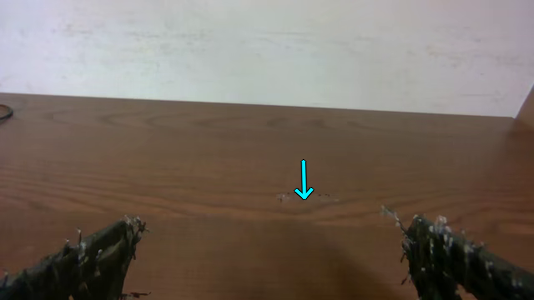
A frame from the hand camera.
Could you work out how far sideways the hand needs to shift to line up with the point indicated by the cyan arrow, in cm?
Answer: 5.0 cm right
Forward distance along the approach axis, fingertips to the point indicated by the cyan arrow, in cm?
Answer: about 22.8 cm
